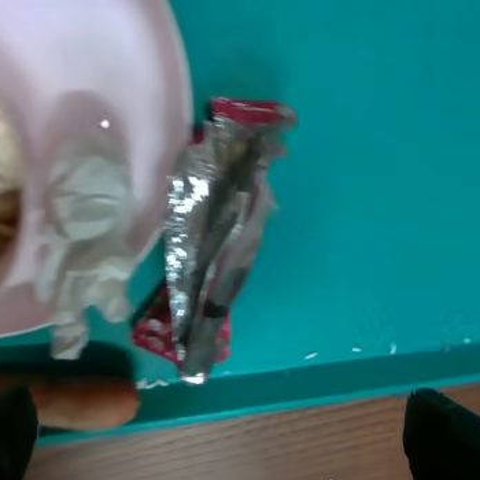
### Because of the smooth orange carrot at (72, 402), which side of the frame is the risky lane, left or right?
Left

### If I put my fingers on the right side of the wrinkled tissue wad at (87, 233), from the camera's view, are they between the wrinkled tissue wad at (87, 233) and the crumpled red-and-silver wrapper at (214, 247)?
Yes

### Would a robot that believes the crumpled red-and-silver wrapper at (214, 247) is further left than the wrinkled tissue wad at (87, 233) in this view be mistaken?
Yes

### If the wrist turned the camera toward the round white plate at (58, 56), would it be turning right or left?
Left

